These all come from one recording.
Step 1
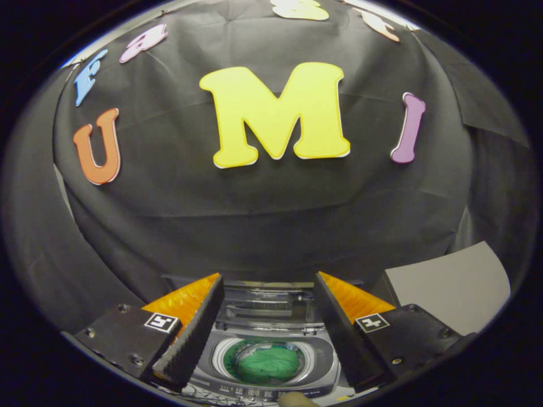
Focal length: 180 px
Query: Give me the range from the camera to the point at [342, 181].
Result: about 495mm
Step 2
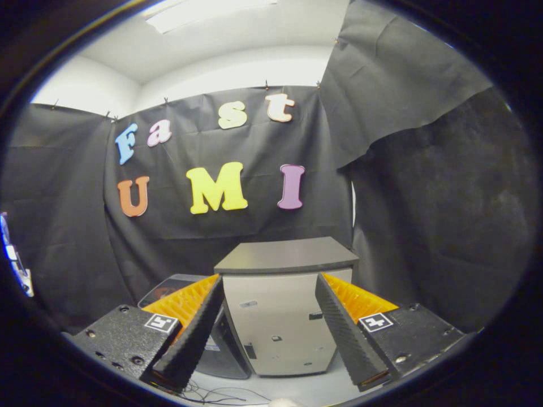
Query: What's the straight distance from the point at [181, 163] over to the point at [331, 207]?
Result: about 978mm
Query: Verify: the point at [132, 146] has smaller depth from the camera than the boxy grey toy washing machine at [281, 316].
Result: no
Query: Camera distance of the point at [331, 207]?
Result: about 1008mm
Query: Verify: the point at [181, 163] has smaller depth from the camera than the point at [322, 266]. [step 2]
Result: no
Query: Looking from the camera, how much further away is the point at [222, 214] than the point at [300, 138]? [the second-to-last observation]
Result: about 117mm
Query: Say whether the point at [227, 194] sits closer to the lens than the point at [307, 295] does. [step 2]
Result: no
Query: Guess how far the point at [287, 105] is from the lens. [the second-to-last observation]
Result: about 381mm
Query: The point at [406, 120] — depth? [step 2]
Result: about 346mm
